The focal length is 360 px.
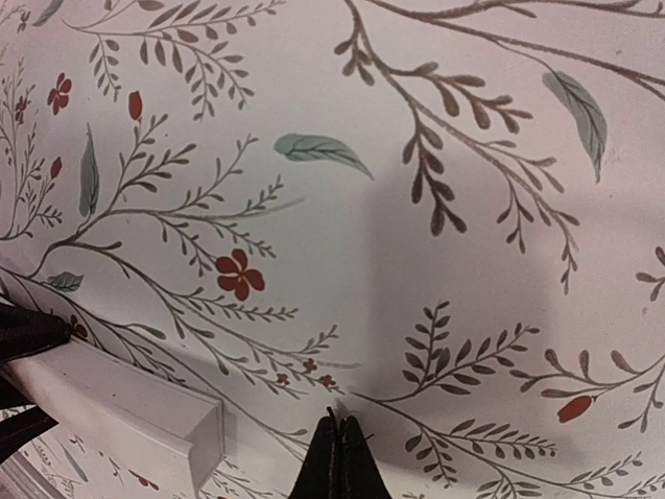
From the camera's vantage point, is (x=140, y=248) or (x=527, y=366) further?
(x=140, y=248)

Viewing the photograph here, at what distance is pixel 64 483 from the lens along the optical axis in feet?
0.540

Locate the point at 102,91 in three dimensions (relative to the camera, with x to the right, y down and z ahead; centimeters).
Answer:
(-7.7, -5.3, 9.5)

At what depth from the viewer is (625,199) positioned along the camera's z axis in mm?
66

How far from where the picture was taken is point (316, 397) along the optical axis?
0.311ft

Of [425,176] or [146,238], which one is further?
[146,238]

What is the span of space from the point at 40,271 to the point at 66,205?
0.040m

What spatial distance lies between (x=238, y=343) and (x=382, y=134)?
0.225 feet

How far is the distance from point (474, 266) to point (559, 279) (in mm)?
22

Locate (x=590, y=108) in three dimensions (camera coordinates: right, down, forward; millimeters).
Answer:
(61, -33, 64)

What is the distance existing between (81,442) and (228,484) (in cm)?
9.7

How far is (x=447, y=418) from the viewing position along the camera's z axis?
0.087 metres

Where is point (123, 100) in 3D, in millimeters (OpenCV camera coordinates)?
(-66, -47, 93)

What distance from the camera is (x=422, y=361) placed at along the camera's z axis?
0.280ft

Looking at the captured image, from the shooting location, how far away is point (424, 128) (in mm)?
75

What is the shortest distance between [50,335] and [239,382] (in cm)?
8.1

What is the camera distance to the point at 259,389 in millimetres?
99

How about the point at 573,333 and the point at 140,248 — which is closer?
the point at 573,333

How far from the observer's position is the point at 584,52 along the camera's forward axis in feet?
0.202

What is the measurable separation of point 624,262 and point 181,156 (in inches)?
4.77

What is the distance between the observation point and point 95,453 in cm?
13.7
